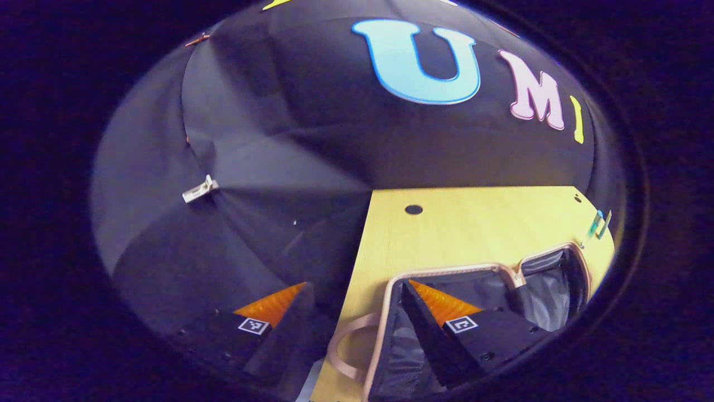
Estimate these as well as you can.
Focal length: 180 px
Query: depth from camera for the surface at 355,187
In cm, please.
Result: around 61.5 centimetres
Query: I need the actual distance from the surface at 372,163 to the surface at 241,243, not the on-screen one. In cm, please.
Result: around 44.6 centimetres
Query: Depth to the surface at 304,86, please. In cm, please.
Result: around 33.3 centimetres
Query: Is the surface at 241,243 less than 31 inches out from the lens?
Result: yep
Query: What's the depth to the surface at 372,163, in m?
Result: around 0.535 metres
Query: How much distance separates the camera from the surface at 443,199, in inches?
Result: around 21.1 inches
